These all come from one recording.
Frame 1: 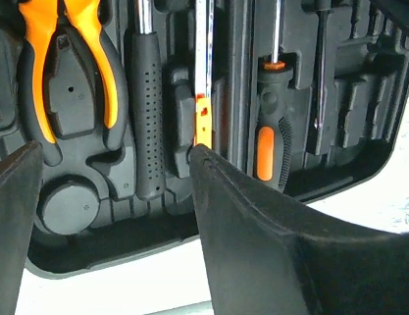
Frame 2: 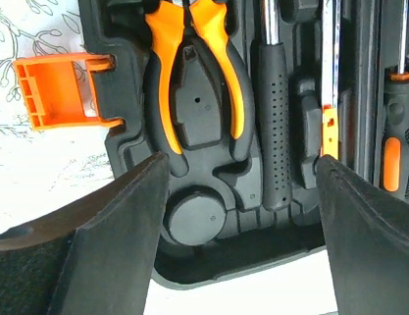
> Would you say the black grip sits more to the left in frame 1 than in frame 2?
yes
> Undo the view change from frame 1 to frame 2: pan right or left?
right
